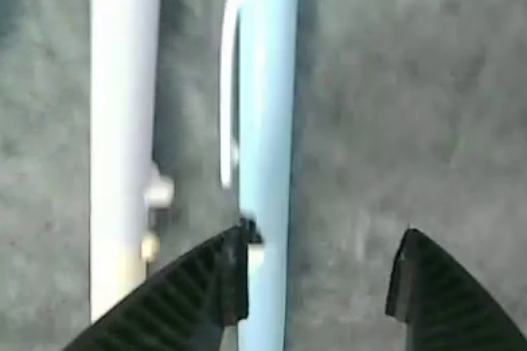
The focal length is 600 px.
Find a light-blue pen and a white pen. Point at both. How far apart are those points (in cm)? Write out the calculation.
Light-blue pen: pixel (264, 168), depth ≈ 13.2 cm
White pen: pixel (124, 73), depth ≈ 12.5 cm
Difference in the image plane ≈ 3.5 cm
Depth difference = 13.2 - 12.5 = 0.7 cm
Distance = sqrt(difference in the image plane^2 + depth difference^2) = sqrt(3.5^2 + 0.7^2) = 3.6 cm
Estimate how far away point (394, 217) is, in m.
0.14
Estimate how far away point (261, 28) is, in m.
0.12
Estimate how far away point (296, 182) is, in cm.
14.1
